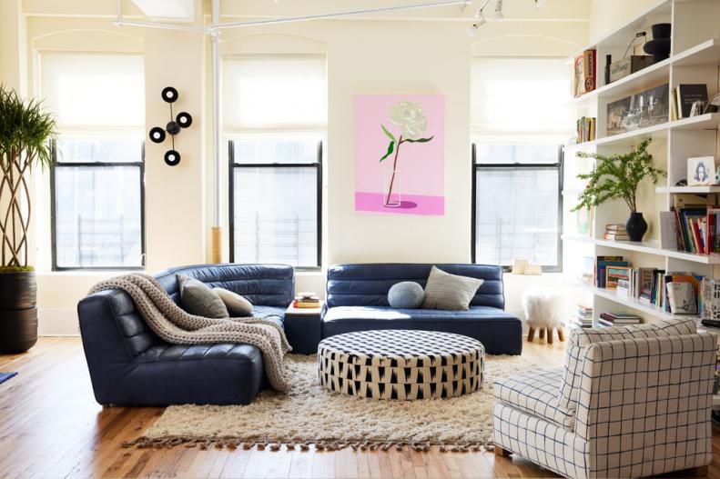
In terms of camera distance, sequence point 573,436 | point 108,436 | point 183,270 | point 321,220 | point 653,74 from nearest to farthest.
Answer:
point 573,436 < point 108,436 < point 653,74 < point 183,270 < point 321,220

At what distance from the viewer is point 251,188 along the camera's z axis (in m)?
7.39

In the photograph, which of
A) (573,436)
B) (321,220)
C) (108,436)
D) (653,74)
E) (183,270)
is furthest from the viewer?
(321,220)

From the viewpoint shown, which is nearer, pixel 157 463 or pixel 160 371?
pixel 157 463

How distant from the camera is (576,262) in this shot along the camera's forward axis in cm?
732

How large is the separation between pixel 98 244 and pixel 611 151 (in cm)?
517

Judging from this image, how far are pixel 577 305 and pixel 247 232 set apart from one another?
3.47 meters

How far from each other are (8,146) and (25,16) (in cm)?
169

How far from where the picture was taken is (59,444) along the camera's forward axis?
152 inches

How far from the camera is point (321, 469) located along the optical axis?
3480 mm

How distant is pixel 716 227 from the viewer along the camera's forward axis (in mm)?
4207

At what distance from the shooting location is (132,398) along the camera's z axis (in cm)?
450

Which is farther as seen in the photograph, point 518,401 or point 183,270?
point 183,270

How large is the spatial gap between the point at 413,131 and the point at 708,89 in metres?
3.13

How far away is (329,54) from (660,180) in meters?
3.47

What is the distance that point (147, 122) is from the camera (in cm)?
695

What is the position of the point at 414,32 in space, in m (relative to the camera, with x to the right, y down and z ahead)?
(0.56, -2.13, 7.12)

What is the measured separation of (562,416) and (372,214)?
413 cm

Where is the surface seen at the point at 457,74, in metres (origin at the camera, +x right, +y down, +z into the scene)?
(1.00, -1.70, 7.14)

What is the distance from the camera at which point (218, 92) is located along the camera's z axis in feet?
23.3

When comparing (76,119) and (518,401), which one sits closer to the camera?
(518,401)

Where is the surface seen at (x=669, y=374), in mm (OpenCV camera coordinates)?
(1440, 631, 3232)

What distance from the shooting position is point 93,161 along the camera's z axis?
24.0 ft
